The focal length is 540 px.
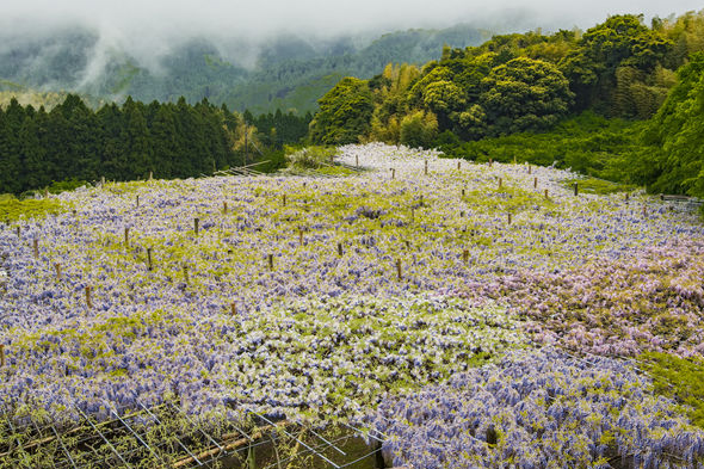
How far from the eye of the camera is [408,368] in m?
10.1

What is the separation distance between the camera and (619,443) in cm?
746

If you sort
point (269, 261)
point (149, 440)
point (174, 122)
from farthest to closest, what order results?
point (174, 122)
point (269, 261)
point (149, 440)

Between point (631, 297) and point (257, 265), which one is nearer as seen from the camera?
point (631, 297)

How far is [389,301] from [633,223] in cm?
1074

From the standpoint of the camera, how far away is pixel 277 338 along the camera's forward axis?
36.8ft

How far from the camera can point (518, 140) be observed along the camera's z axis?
126 feet

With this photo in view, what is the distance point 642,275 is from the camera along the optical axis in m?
13.5

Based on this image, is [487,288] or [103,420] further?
[487,288]

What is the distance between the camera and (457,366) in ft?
32.4

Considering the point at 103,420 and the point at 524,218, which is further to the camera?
the point at 524,218

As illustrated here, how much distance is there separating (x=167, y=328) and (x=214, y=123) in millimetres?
49774

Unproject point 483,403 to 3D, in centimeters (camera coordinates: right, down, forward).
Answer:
(204, 262, 835)

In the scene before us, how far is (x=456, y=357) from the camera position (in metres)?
10.3

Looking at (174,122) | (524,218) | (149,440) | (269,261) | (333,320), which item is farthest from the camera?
(174,122)

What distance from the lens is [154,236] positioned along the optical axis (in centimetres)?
1793

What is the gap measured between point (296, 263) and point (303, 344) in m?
5.11

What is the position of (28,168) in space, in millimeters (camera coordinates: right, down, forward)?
(-27652, -5613, 45587)

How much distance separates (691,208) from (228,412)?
1896 centimetres

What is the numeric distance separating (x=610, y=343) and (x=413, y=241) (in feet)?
25.4

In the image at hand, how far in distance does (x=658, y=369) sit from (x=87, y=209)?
20453 mm

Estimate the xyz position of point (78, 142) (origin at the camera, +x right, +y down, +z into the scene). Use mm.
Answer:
(-24861, -8352, 48423)

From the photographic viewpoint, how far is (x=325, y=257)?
638 inches
